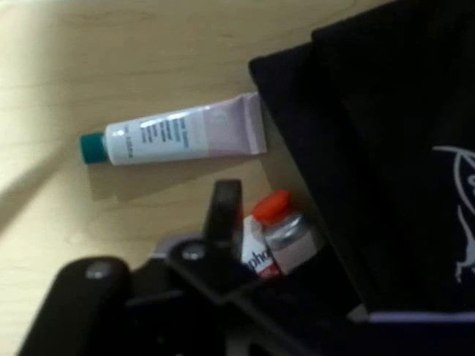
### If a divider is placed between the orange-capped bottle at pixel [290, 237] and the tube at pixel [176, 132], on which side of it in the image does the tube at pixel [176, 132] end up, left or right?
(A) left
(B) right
(A)

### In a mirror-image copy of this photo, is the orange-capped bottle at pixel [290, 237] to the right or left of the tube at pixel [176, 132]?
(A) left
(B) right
(A)

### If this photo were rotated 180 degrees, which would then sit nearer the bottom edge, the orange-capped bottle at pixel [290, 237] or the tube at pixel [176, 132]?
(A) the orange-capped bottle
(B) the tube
(B)

